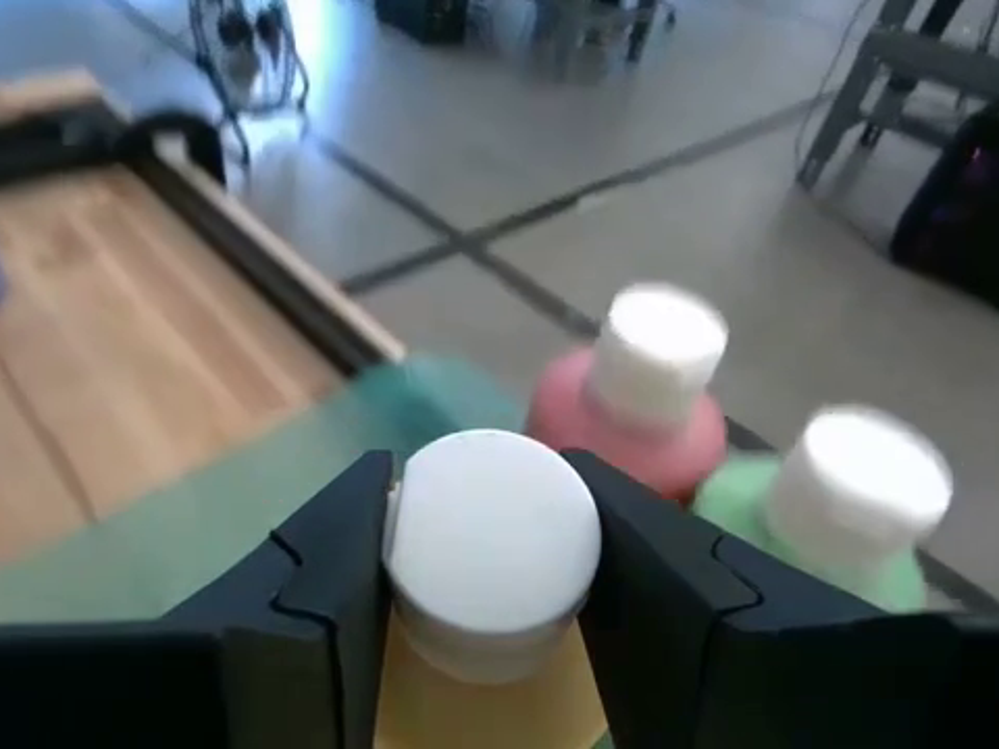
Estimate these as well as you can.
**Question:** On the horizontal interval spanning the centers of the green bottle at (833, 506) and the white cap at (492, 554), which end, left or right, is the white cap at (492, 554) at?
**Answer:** left

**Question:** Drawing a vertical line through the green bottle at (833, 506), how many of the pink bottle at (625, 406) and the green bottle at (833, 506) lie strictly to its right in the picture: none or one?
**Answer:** none

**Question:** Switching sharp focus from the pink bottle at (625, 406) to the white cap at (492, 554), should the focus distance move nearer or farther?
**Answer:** nearer

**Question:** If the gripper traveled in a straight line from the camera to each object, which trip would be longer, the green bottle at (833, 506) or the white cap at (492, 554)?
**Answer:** the green bottle

